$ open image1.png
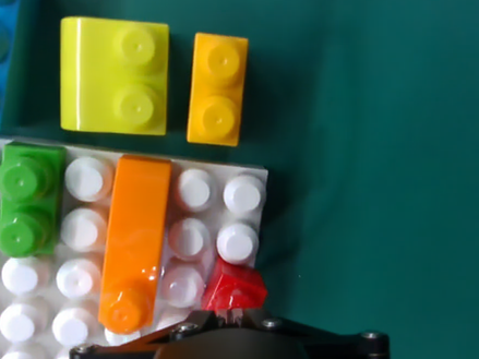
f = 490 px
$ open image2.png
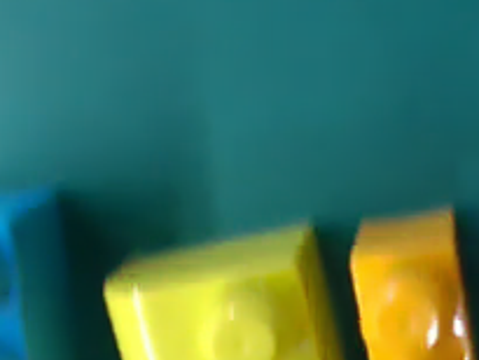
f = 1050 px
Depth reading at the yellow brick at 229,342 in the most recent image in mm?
303mm.
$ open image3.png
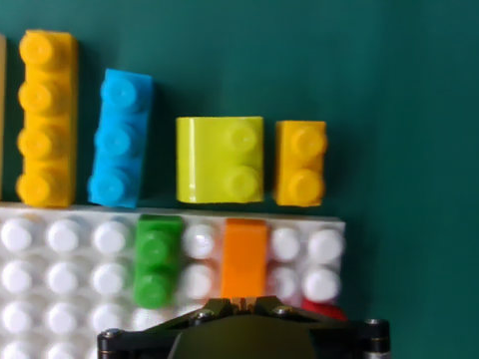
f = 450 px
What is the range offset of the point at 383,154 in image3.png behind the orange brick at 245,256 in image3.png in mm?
51mm.
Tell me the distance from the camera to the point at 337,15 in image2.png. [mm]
333mm.
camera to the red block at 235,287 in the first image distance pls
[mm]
298mm.
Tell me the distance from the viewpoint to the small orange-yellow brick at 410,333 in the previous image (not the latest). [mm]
292mm.
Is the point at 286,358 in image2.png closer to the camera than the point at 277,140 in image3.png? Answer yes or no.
Yes.
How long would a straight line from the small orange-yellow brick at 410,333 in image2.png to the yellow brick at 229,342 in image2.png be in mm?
50mm.
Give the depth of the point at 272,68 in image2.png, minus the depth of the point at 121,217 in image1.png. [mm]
54mm.
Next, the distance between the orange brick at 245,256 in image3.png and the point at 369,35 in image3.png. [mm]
204mm.
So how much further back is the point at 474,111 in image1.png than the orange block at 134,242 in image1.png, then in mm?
75mm.
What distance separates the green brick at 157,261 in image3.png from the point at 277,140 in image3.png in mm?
137mm.
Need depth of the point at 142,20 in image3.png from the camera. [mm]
354mm.
